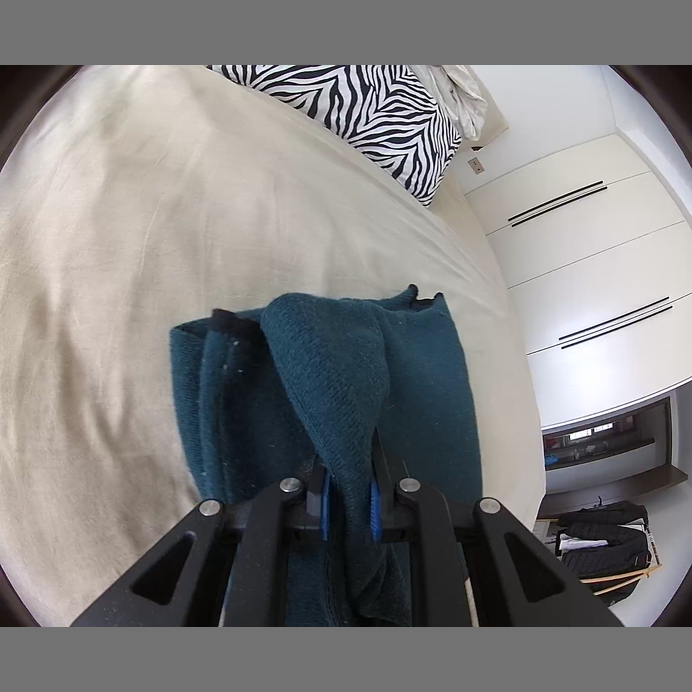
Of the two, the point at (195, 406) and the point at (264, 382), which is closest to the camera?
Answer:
The point at (195, 406).
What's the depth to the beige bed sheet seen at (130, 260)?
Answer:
Approximately 104 millimetres.
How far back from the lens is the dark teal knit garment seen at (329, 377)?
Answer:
Approximately 95 millimetres.
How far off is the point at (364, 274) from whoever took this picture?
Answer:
Approximately 249 millimetres.
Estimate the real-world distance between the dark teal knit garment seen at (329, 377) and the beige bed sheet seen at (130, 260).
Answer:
Approximately 131 millimetres.
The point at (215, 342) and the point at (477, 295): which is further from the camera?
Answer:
The point at (477, 295).
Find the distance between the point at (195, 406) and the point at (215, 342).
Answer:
Approximately 30 millimetres.
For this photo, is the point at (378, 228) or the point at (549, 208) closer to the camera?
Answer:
The point at (378, 228).
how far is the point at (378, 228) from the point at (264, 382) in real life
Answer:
Approximately 266 millimetres.
